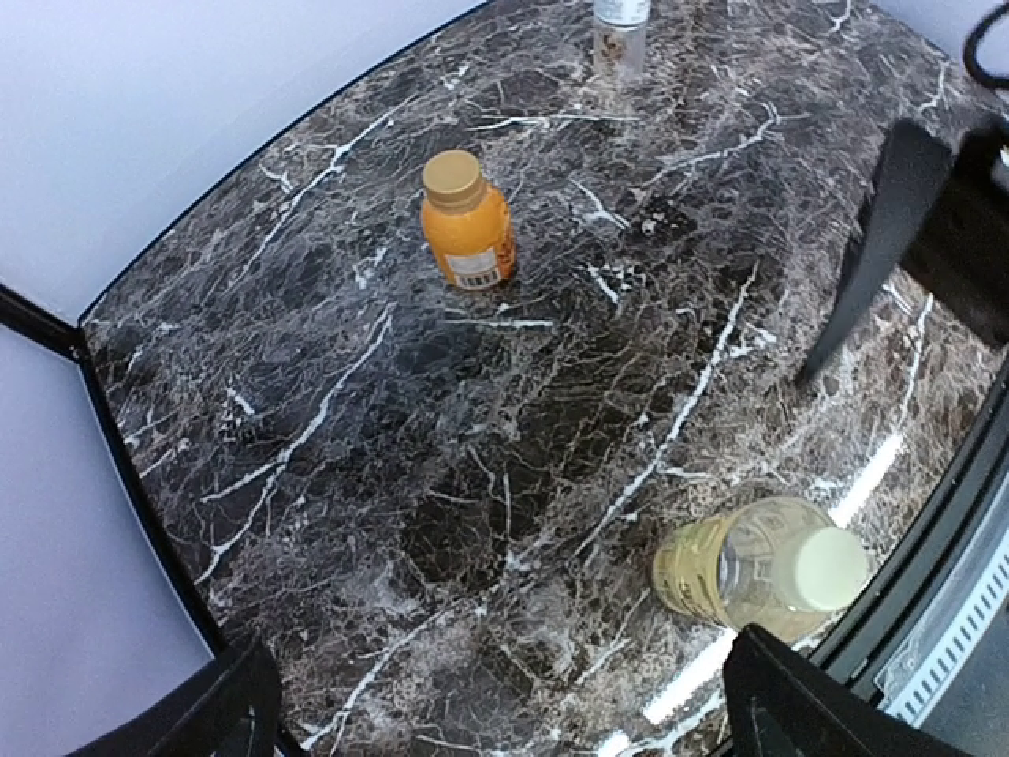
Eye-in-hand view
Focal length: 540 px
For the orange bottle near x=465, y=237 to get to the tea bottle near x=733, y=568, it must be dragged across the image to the right.
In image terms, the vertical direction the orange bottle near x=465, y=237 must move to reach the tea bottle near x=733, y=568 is down.
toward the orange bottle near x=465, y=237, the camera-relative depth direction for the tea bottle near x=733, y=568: farther
